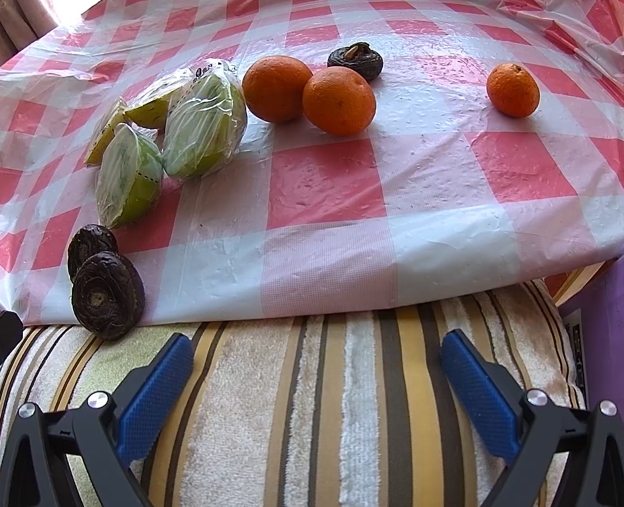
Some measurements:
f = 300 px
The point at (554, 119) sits 15 cm from the camera.
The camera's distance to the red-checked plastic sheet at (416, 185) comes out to 14 cm.
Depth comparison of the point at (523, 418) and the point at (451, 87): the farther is the point at (451, 87).
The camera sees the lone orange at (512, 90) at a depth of 13 cm.
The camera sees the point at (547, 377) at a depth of 9 cm.
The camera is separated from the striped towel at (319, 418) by 8 cm.
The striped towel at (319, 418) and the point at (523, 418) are 6 cm apart.
